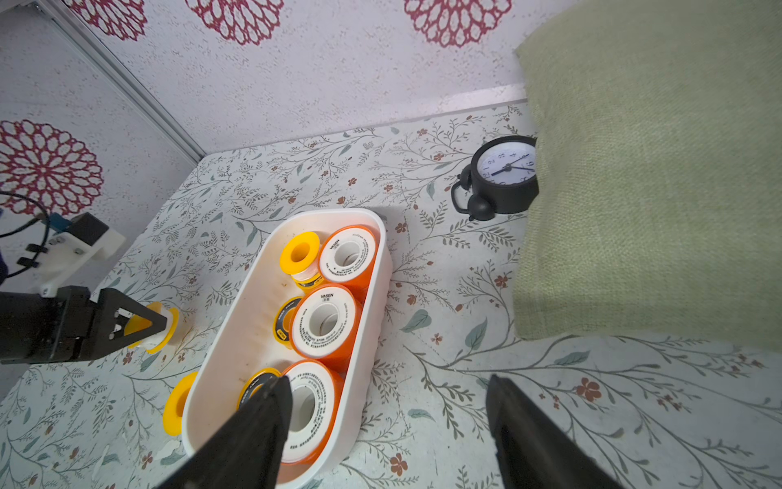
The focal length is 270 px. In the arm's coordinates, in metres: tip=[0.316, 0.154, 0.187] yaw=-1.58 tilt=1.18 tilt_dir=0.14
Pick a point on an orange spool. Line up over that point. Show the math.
Orange spool: at (348, 252)
Where the gripper would land: (460, 446)
Error right in the image ≈ -0.096 m
Error up in the image ≈ 0.173 m
Image right, in the arm's axes = (cos(yaw), sin(yaw)) = (cos(-1.58), sin(-1.58)) = (-0.009, -1.000)
Image up, in the arm's axes = (-sin(yaw), cos(yaw)) = (1.000, -0.009)
Move = error right × image right + error up × image up = -0.096 × (-0.009, -1.000) + 0.173 × (1.000, -0.009) = (0.174, 0.094) m
Goal = tip + move = (0.316, 0.154) + (0.174, 0.094) = (0.490, 0.248) m
Distance to move = √(0.174² + 0.094²) = 0.198 m
Lined up to begin with (within 0.02 m)? 0.198 ≥ 0.02, so no
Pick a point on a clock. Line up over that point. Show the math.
Clock: at (498, 174)
Where the gripper would land: (460, 446)
Error right in the image ≈ 0.090 m
Error up in the image ≈ 0.246 m
Image right, in the arm's axes = (cos(yaw), sin(yaw)) = (cos(-1.58), sin(-1.58)) = (-0.009, -1.000)
Image up, in the arm's axes = (-sin(yaw), cos(yaw)) = (1.000, -0.009)
Move = error right × image right + error up × image up = 0.090 × (-0.009, -1.000) + 0.246 × (1.000, -0.009) = (0.245, -0.092) m
Goal = tip + move = (0.316, 0.154) + (0.245, -0.092) = (0.561, 0.062) m
Distance to move = √(0.245² + (-0.092)²) = 0.262 m
Lined up to begin with (within 0.02 m)? 0.262 ≥ 0.02, so no
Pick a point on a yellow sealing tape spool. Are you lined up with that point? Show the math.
Yellow sealing tape spool: at (175, 404)
Where the gripper would land: (460, 446)
Error right in the image ≈ -0.300 m
Error up in the image ≈ 0.037 m
Image right, in the arm's axes = (cos(yaw), sin(yaw)) = (cos(-1.58), sin(-1.58)) = (-0.009, -1.000)
Image up, in the arm's axes = (-sin(yaw), cos(yaw)) = (1.000, -0.009)
Move = error right × image right + error up × image up = -0.300 × (-0.009, -1.000) + 0.037 × (1.000, -0.009) = (0.040, 0.300) m
Goal = tip + move = (0.316, 0.154) + (0.040, 0.300) = (0.356, 0.454) m
Distance to move = √(0.040² + 0.300²) = 0.303 m
Lined up (within 0.02 m)? 0.303 ≥ 0.02, so no
